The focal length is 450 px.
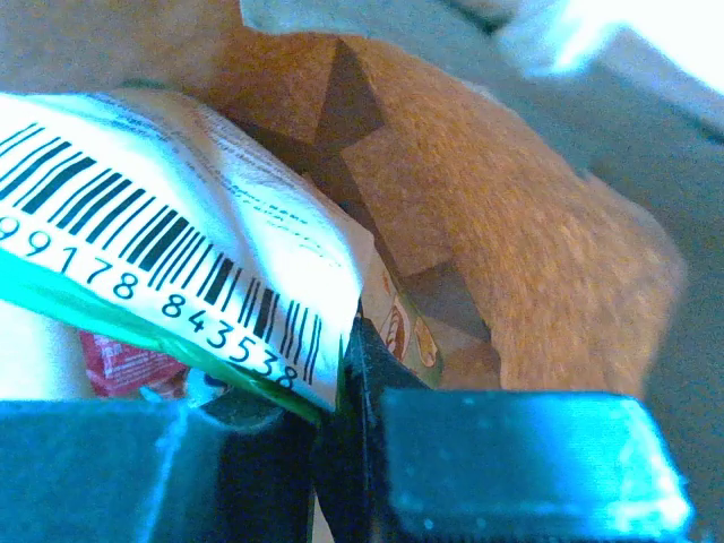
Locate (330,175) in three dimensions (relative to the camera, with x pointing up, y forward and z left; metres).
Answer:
(0.078, 0.347, 0.025)

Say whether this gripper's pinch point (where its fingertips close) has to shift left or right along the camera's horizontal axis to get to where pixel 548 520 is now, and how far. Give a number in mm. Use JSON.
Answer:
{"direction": "right", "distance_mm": 20}

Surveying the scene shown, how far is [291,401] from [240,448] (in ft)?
0.11

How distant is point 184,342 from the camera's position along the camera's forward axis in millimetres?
83

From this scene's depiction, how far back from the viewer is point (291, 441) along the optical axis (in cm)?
7.1

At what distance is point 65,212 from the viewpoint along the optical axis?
8.2 cm

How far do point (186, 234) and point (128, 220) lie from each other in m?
0.01

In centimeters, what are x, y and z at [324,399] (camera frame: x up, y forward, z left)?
(-2.6, 9.2, 0.8)

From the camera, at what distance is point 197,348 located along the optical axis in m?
0.08

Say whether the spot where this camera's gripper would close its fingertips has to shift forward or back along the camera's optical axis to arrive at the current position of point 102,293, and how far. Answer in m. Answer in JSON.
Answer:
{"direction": "back", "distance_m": 0.071}

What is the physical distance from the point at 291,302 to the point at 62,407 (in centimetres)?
7.2

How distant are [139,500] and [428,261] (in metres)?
0.31

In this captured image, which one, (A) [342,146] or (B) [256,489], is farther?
(A) [342,146]

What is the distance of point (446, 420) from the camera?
0.03 metres

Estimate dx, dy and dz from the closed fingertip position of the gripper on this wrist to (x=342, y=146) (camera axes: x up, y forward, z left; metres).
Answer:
(0.115, 0.188, 0.008)

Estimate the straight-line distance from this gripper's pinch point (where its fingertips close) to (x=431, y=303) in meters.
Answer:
0.20

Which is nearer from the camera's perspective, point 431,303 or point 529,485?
point 529,485

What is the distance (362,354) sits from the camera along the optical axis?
106 millimetres

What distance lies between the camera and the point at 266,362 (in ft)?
0.29

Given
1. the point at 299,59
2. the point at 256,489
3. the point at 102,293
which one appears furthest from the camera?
the point at 299,59

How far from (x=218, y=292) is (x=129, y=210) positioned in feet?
0.08

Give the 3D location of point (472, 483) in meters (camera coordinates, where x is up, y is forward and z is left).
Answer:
(-0.014, 0.030, -0.007)

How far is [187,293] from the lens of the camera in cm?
8.7

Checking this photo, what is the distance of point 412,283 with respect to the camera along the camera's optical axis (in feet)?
1.13

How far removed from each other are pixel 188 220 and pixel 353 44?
257mm

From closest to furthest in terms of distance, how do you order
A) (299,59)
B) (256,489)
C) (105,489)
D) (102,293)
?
1. (105,489)
2. (256,489)
3. (102,293)
4. (299,59)

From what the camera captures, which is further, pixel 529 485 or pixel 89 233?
pixel 89 233
